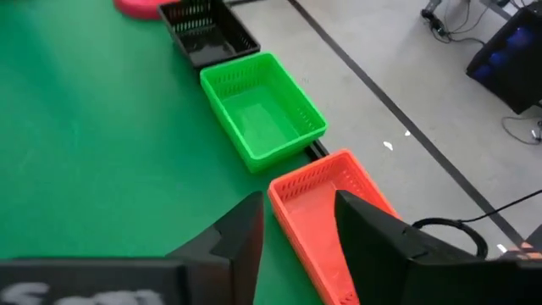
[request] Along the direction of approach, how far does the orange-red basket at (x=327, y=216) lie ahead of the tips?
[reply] 20.1 cm
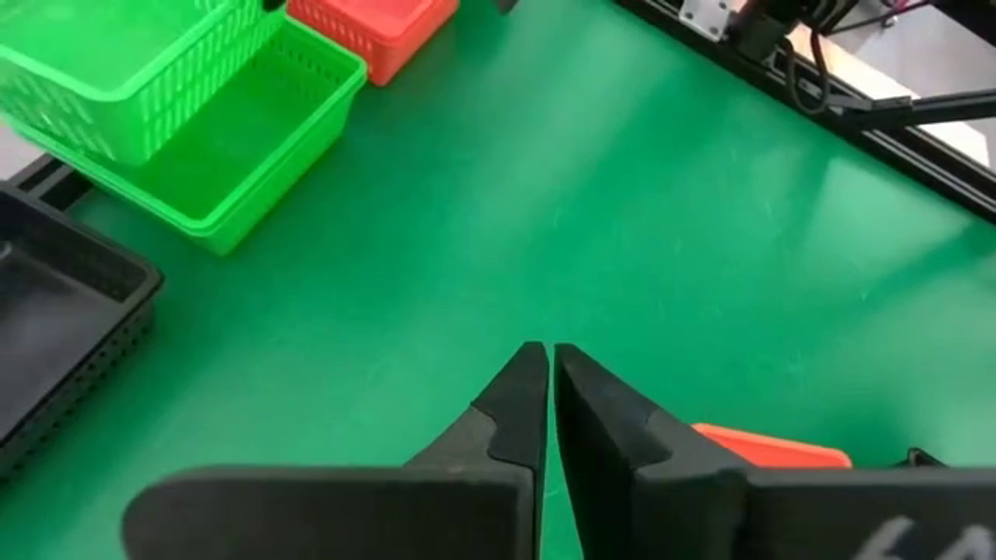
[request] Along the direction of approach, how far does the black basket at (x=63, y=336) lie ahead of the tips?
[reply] 13.7 cm
